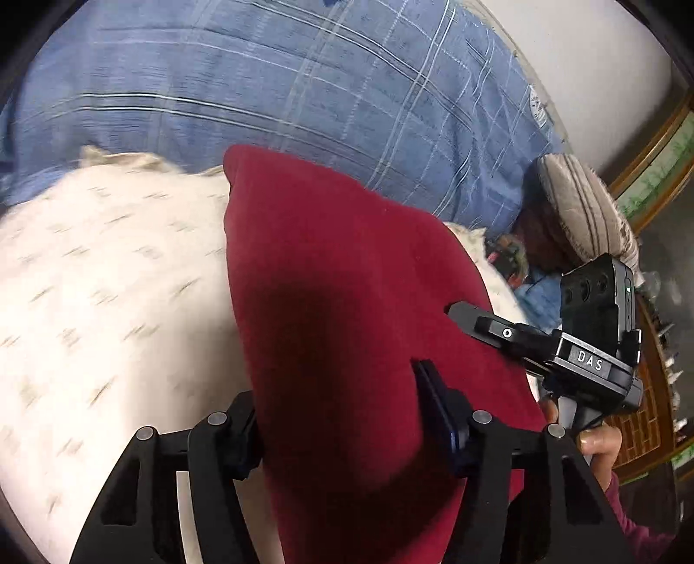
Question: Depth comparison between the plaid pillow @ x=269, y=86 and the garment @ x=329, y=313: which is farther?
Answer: For the plaid pillow @ x=269, y=86 versus the garment @ x=329, y=313, the deeper object is the plaid pillow.

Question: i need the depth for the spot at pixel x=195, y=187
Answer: The distance between the camera and the spot at pixel x=195, y=187 comes out to 20.8 centimeters.

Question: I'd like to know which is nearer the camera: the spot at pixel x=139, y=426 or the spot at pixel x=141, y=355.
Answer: Comparing the spot at pixel x=139, y=426 with the spot at pixel x=141, y=355, the nearer to the camera is the spot at pixel x=139, y=426.

